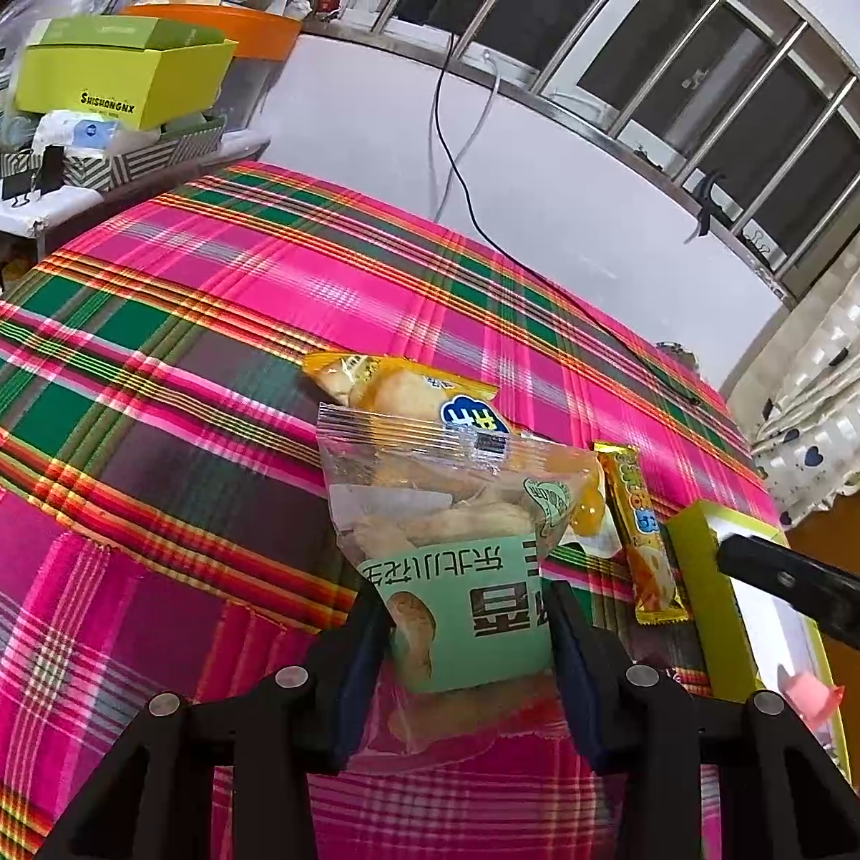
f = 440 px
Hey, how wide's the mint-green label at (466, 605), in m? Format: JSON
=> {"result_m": 0.034}
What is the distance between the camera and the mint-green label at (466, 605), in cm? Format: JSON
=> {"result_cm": 9.7}
